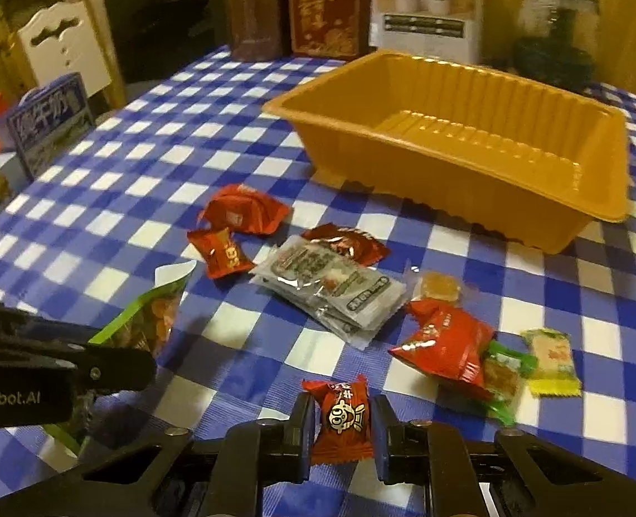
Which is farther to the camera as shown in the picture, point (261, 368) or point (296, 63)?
point (296, 63)

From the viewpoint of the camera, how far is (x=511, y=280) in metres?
0.252

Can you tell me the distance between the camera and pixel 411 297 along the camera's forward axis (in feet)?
0.812

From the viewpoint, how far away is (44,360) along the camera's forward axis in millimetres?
102

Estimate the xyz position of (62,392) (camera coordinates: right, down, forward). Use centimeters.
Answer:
(-7.7, 3.7, 10.3)

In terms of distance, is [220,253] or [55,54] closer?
[220,253]

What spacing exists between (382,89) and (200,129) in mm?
206

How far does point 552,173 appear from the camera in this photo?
0.346 meters

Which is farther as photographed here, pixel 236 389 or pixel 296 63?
pixel 296 63

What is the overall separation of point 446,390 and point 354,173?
7.75 inches

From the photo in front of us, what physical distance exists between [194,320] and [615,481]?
23.5 centimetres

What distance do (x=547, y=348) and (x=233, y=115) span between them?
1.356 ft

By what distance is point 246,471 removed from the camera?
0.227ft

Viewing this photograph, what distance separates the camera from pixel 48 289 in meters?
0.279

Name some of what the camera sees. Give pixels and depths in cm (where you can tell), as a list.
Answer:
- clear grey packet (328,289)
- larger red packet (445,346): 18.0 cm
- small red candy (340,417): 13.1 cm
- orange tray (460,140): 39.7 cm

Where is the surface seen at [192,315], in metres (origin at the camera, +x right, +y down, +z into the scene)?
(-0.079, 0.035, 0.252)

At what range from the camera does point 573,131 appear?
0.345 meters

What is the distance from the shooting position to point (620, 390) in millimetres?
183
